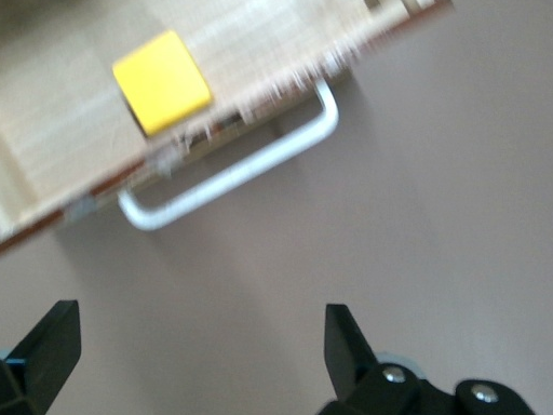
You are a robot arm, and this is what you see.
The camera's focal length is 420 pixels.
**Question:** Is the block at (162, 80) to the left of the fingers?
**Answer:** yes

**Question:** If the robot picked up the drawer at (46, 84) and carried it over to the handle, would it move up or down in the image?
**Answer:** down

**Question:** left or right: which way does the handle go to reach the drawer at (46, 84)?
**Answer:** left

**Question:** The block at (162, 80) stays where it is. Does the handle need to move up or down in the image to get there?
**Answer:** up

